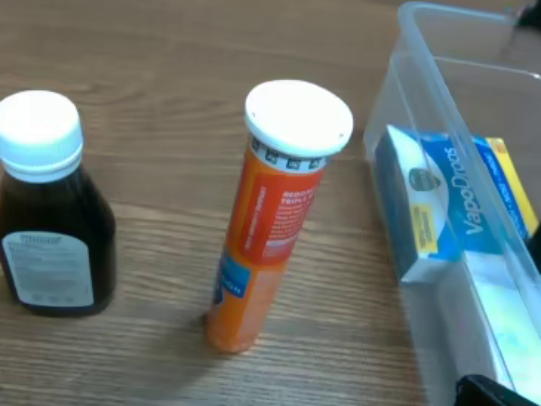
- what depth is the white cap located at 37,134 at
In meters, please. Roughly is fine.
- Its depth is about 0.16 meters.
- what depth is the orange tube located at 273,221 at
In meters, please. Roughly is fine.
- Its depth is about 0.17 meters.
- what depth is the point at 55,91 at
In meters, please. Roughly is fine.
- Its depth is about 0.35 meters.
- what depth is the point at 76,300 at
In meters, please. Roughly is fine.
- Its depth is about 0.22 meters.
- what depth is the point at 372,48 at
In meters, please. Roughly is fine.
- Its depth is about 0.50 meters.
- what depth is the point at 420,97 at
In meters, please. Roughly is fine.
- Its depth is about 0.31 meters.
